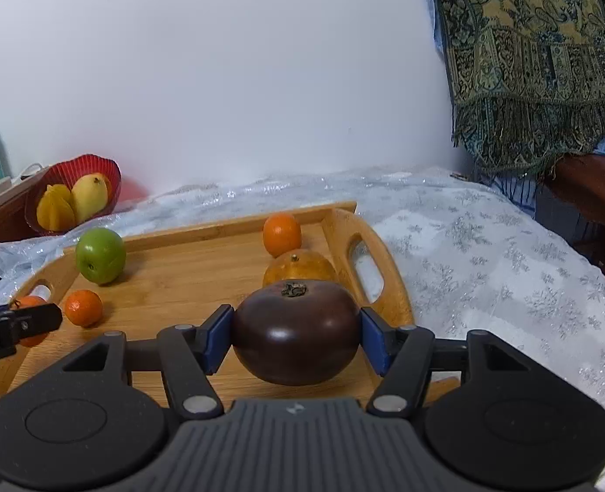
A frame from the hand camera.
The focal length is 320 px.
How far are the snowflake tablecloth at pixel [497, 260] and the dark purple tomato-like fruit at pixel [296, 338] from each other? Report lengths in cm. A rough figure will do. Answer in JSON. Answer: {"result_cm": 25}
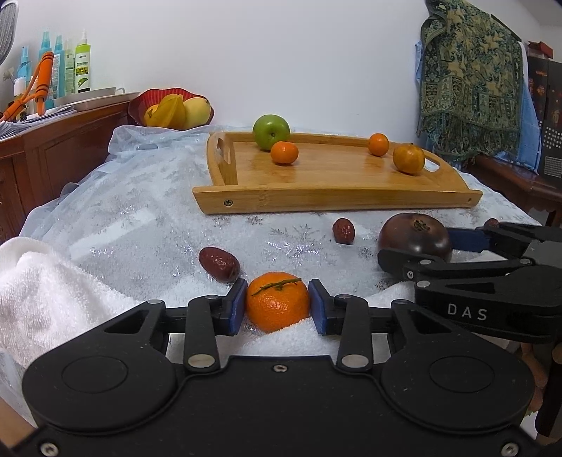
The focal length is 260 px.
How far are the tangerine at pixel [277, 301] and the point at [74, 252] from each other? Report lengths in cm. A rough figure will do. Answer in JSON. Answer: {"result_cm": 19}
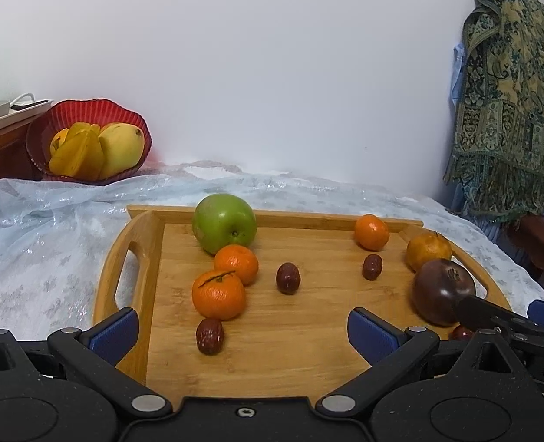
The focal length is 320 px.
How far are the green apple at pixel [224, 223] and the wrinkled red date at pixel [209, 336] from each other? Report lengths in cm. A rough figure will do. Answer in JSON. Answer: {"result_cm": 11}
